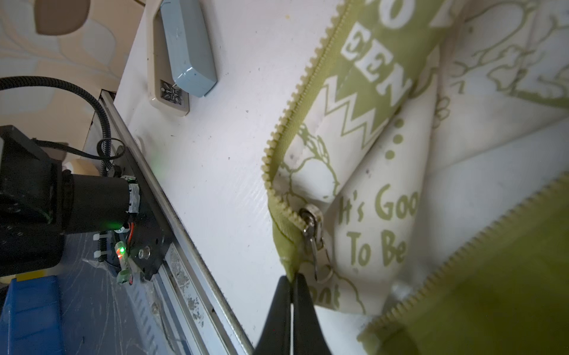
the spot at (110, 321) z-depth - 28.2 cm
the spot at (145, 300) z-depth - 23.7 cm
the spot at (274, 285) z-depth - 14.8 cm
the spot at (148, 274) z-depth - 22.8 cm
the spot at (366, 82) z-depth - 7.5 cm
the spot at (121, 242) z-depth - 25.8 cm
